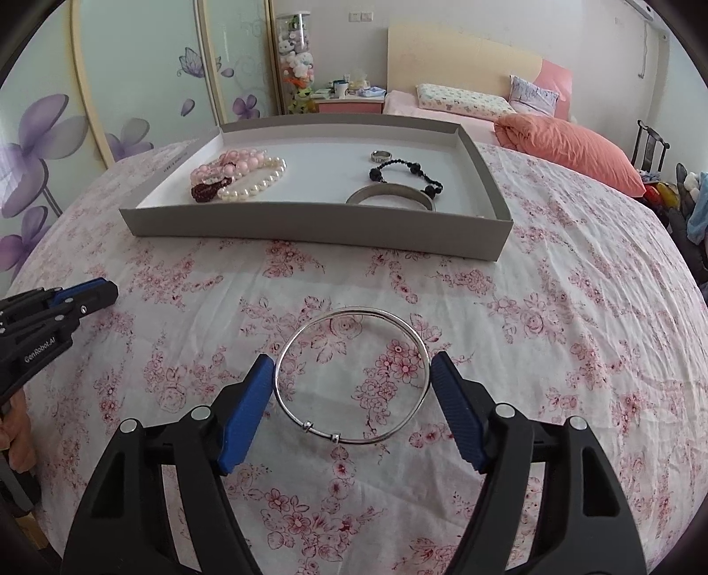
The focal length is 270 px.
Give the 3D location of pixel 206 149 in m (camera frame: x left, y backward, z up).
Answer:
(0.198, -0.296, 0.185)

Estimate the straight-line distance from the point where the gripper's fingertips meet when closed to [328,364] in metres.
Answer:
0.01

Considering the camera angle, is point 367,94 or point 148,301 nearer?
point 148,301

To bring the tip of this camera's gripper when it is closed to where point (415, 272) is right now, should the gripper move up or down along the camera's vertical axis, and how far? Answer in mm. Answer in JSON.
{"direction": "up", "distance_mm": 45}

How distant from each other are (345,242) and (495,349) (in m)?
0.11

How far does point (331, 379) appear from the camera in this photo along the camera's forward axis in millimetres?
126

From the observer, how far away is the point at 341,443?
0.348ft

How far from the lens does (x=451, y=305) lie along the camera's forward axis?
5.95 inches

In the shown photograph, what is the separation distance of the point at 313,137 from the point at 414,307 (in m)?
0.27

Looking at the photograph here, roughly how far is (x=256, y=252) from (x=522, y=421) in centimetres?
18.0

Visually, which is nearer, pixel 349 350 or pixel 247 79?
pixel 349 350

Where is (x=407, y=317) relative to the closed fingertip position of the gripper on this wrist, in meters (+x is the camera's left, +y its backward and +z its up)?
(-0.029, -0.018, 0.020)

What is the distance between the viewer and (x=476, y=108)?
50.74 inches

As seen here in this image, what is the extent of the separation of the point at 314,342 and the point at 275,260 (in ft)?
0.22

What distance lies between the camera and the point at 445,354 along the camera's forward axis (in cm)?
10.8

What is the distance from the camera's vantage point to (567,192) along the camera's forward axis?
24.7cm

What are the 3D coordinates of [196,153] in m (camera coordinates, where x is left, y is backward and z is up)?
(0.203, -0.279, 0.173)

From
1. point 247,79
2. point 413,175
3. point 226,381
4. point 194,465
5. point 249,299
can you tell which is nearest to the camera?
point 194,465

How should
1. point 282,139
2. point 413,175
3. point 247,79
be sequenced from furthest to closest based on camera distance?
point 247,79
point 282,139
point 413,175

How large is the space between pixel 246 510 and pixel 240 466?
0.02 metres

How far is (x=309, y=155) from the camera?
0.28 m

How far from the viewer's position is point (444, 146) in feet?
0.94

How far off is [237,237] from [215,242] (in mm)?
20

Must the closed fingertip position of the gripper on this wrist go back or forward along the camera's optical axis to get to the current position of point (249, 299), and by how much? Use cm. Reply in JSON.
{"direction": "forward", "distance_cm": 2.8}

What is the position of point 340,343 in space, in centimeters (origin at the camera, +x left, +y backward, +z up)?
(0.7, -13.9, -2.9)

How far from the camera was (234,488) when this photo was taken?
0.09 meters
